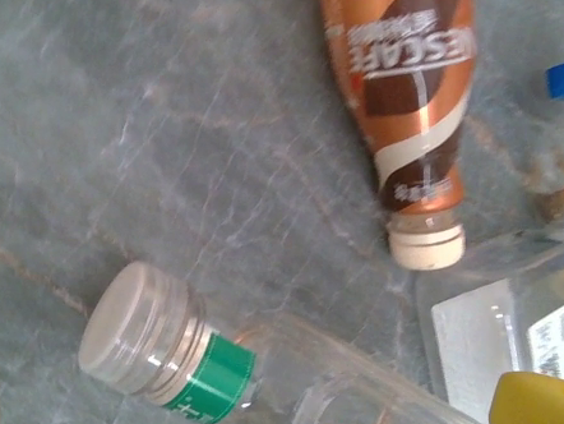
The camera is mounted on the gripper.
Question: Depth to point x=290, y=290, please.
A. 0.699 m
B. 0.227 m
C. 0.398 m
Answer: B. 0.227 m

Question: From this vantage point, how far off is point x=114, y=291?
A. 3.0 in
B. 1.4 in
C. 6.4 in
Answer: C. 6.4 in

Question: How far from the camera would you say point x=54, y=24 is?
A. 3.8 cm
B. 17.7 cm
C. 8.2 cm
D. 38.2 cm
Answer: B. 17.7 cm

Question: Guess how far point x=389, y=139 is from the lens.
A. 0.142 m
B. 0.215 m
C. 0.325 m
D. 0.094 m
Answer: B. 0.215 m

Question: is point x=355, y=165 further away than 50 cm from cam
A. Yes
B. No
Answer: B. No

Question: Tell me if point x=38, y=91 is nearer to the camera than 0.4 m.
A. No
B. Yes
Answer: B. Yes

